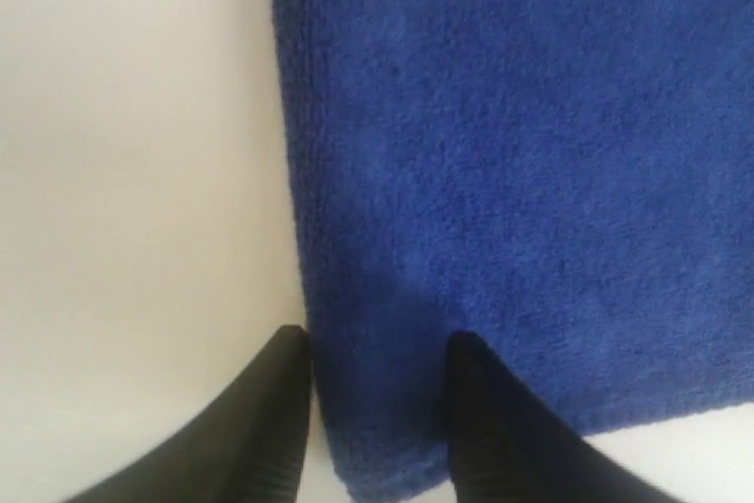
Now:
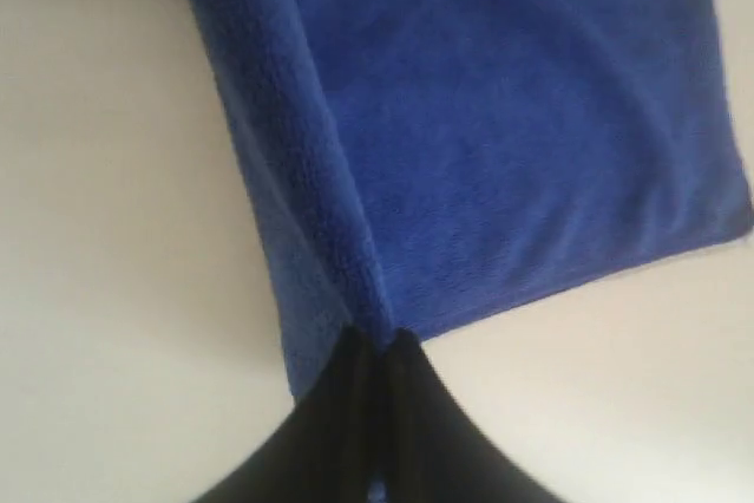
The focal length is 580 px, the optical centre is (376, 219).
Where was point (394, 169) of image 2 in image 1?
[528, 81]
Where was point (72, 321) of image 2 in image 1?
out of view
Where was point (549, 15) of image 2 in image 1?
out of view
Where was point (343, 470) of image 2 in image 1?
on the gripper
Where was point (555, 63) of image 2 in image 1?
out of view
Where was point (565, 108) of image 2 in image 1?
out of view
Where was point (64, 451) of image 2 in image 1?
out of view
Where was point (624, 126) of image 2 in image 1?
out of view
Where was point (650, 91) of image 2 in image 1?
out of view
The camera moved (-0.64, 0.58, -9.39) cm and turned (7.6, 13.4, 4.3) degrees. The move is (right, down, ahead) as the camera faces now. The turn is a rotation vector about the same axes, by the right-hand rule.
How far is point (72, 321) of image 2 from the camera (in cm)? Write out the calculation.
In image 1: out of view, so can't triangulate
Depth ≈ 18.0 cm
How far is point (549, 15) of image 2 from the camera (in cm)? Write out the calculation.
In image 1: out of view, so can't triangulate
Depth ≈ 25.0 cm
